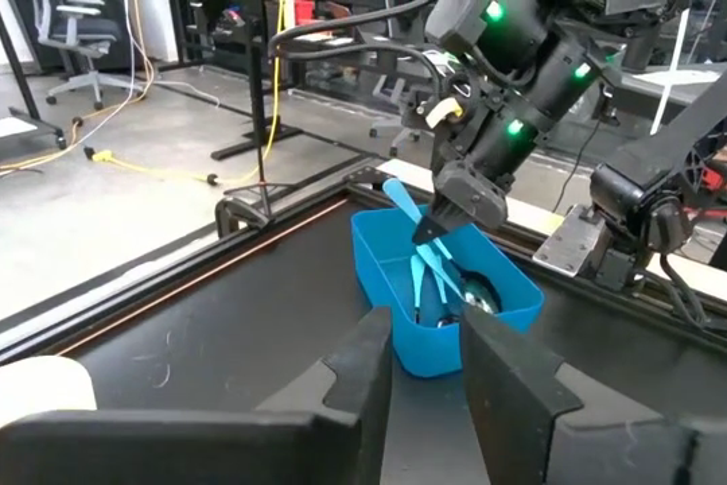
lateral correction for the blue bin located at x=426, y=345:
Right
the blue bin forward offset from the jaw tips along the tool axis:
20 cm
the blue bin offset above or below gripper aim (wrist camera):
13 cm down
